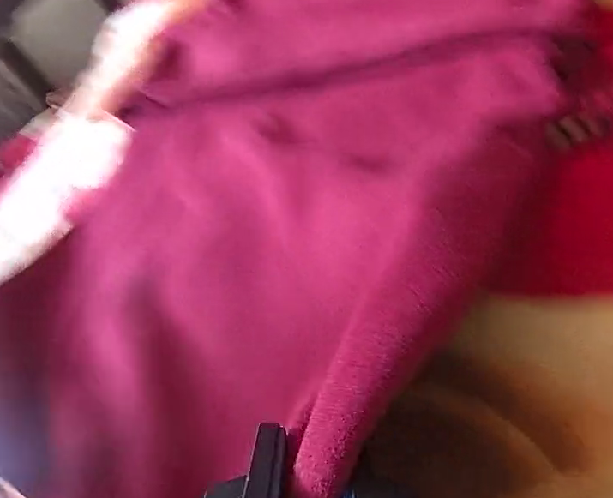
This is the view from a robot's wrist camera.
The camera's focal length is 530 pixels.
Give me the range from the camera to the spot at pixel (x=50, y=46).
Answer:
roughly 213.5 centimeters
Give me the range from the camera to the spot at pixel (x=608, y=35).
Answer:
roughly 24.5 centimeters
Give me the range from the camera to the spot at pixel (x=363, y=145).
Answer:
roughly 27.5 centimeters
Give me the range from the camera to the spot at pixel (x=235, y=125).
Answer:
roughly 36.4 centimeters
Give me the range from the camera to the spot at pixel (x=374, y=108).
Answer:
roughly 29.1 centimeters
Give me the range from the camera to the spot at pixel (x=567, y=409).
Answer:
roughly 15.1 centimeters
